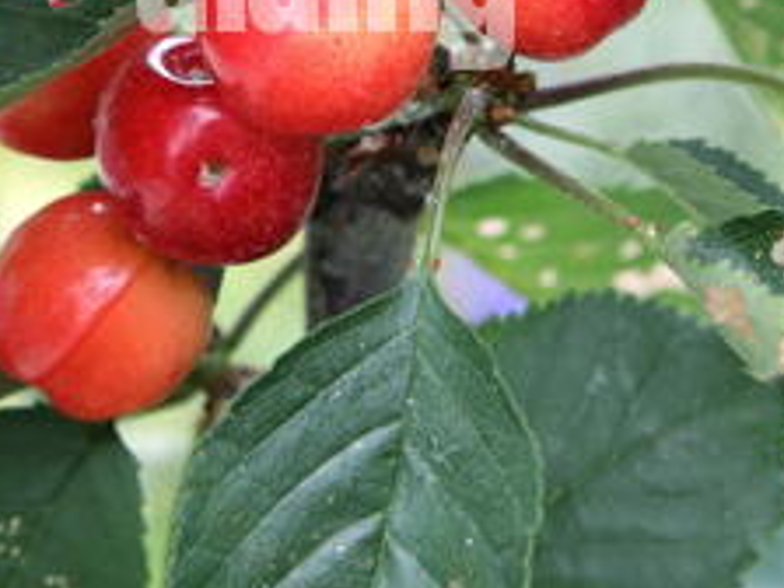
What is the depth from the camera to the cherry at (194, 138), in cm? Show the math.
Edges: (109, 86), (293, 238)
Physical span across the view ≈ 2.3 cm
Apparent span = √((293 − 109)² + (238 − 86)²) = 239 px
Focal length ≈ 2610 px
Depth = focal length × physical span ÷ apparent span = 2610 × 2.3 ÷ 239 = 25.1 cm
